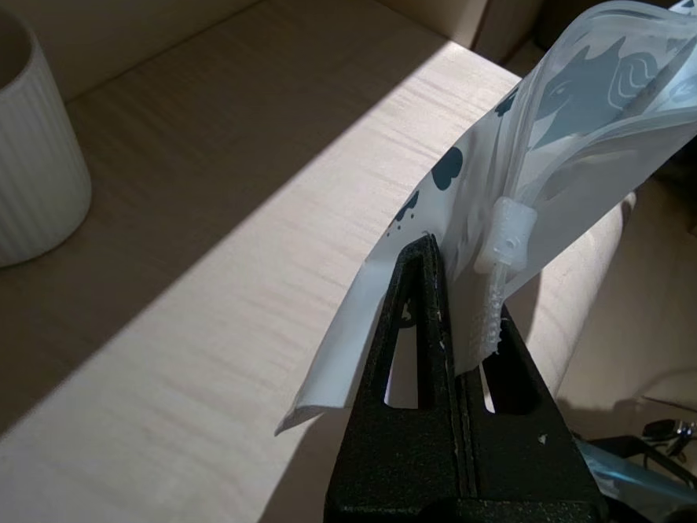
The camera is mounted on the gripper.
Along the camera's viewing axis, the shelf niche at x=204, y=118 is thirty-six centimetres out.
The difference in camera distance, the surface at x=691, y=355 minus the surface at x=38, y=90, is ninety-six centimetres.
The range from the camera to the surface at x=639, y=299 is one hundred twenty-seven centimetres.
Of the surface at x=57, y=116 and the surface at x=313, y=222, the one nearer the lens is the surface at x=57, y=116.
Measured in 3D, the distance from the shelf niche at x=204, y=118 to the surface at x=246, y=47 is nine centimetres.
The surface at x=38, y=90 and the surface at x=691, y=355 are one hundred forty-two centimetres apart.
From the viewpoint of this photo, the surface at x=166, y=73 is thirty-eight centimetres away.
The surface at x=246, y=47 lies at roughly forty-one centimetres from the camera.
